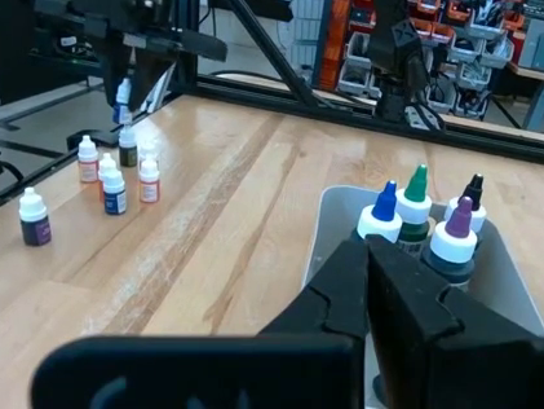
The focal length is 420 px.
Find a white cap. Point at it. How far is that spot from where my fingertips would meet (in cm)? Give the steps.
Where the fingertips would meet: pixel (364, 249), depth ≈ 10.9 cm
White cap: pixel (32, 207), depth ≈ 32.6 cm
Ahead = object depth - fingertip depth = 32.6 - 10.9 = 21.7 cm
Right of the fingertips ≈ -23.8 cm
Down from the fingertips ≈ 0.5 cm
Straight-line distance = √(ahead² + right² + down²) = √(21.7² + (-23.8)² + 0.5²) = 32.2 cm
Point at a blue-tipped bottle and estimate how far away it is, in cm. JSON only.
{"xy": [380, 221], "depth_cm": 26.2}
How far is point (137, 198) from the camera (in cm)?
42.3
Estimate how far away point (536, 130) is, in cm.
255.9
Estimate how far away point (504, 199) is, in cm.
55.6
